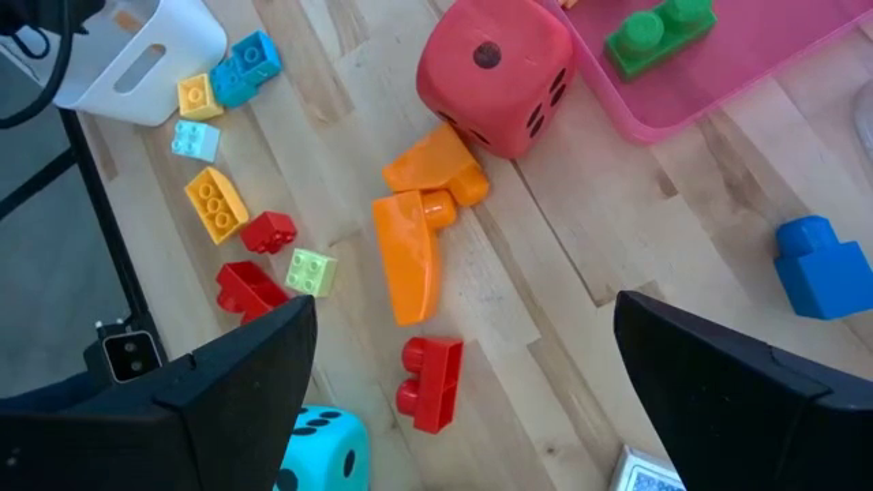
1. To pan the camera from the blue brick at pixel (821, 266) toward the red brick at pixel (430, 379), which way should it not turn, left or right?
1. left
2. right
2
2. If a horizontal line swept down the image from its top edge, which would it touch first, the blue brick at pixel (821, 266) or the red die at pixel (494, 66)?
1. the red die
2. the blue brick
1
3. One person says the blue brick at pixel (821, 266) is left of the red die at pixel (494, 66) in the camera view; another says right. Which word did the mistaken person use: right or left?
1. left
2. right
1
